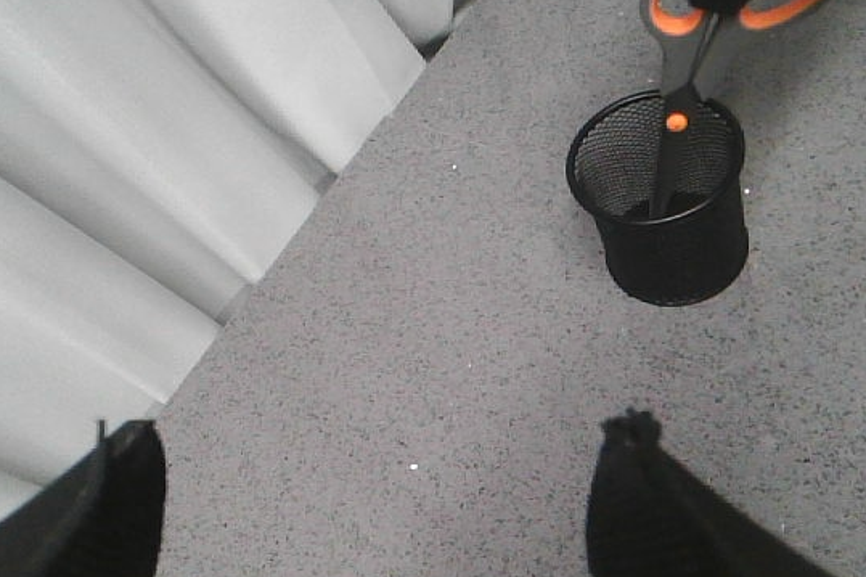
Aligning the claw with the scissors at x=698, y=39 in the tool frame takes 14.7 cm right and 3.7 cm up.
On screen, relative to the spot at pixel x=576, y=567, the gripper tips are higher.
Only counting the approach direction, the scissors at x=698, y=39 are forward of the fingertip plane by 27.1 cm.
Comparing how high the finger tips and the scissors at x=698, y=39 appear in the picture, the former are lower.
